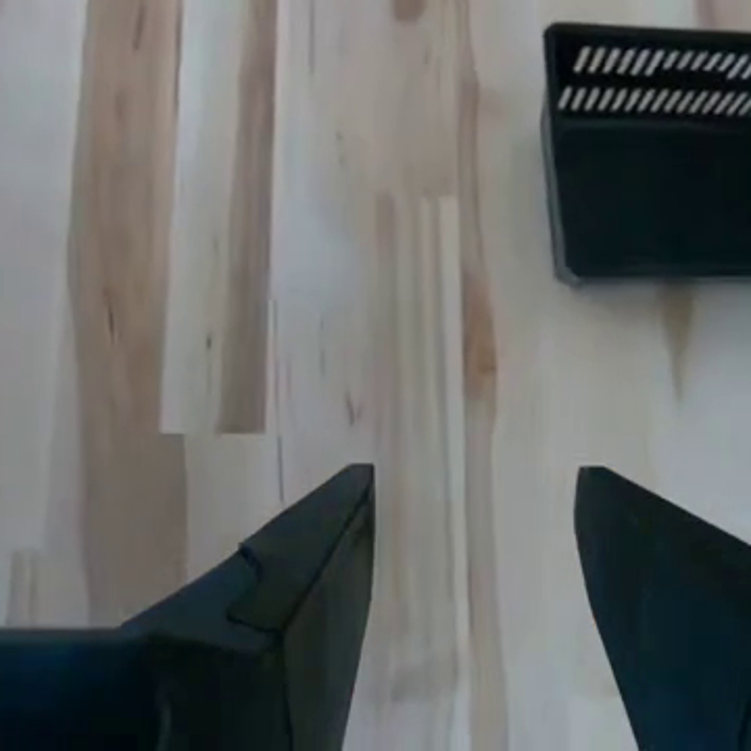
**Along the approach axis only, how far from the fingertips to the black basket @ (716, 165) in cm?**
27.0 centimetres

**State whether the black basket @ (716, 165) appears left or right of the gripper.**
right

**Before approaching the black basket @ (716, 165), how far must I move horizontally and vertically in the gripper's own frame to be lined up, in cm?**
right: 13.9 centimetres, up: 4.2 centimetres

